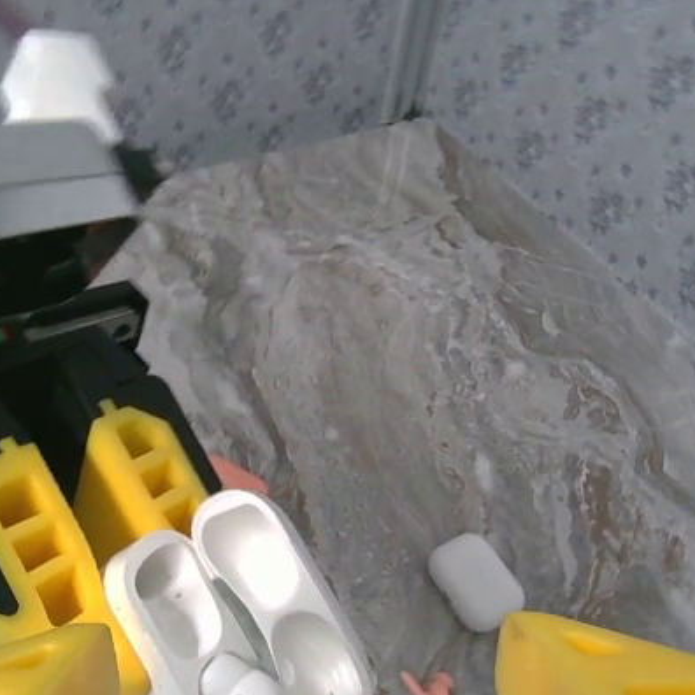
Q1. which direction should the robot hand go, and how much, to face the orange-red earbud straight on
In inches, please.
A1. Right 2.9 inches / down 10.1 inches

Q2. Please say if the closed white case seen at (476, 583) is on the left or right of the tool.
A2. Right

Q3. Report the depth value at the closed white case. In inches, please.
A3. Approx. 16.6 inches

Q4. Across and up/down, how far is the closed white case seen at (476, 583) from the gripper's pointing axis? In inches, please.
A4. Right 4.2 inches / down 8.7 inches

